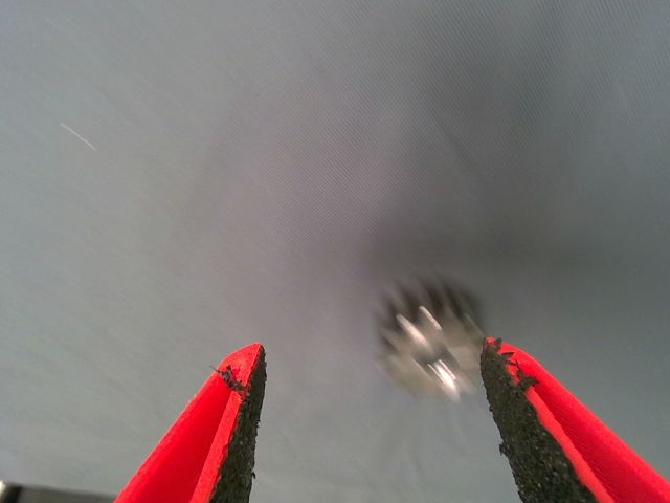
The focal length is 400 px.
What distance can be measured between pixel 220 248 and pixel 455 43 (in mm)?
130

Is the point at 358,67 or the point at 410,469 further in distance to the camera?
the point at 410,469

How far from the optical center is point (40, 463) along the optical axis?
262 millimetres

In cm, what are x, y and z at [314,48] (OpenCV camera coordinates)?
(-1.0, -7.3, 14.8)

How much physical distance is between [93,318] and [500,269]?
206 mm

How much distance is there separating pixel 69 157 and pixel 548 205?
0.680 feet

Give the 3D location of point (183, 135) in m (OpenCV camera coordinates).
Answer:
(-0.064, -0.044, 0.161)

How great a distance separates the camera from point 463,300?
0.648 ft

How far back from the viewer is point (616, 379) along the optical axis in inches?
8.62

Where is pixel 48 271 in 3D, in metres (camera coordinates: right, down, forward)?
(-0.142, 0.013, 0.193)

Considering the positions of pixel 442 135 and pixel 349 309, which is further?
pixel 349 309

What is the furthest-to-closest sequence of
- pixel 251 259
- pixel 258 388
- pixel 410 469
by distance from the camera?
pixel 410 469, pixel 251 259, pixel 258 388

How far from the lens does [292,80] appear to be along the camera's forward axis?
153mm

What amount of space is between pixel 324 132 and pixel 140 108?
2.85 inches

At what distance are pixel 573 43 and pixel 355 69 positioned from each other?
8.1 cm

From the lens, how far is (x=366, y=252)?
187mm

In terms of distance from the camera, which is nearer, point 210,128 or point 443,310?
point 210,128

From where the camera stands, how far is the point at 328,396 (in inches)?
8.97

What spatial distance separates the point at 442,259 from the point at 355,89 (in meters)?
0.086

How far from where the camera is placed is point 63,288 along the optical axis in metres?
0.197

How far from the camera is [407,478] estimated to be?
0.846ft

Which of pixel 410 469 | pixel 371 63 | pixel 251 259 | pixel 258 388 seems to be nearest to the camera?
pixel 258 388

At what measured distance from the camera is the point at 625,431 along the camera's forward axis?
9.16 inches
